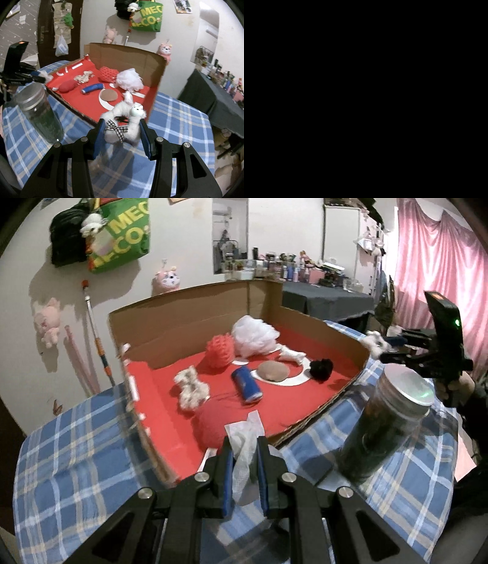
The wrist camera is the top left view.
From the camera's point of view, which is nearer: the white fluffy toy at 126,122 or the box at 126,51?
The white fluffy toy, by the look of it.
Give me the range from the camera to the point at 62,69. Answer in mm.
Roughly 320 millimeters from the viewpoint.
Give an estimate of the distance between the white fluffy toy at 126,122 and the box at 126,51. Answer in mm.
Close to 305 millimeters.
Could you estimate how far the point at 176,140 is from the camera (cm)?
19 centimeters from the camera.
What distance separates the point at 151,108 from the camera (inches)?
Its depth is about 7 inches.
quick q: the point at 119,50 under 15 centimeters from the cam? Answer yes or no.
no
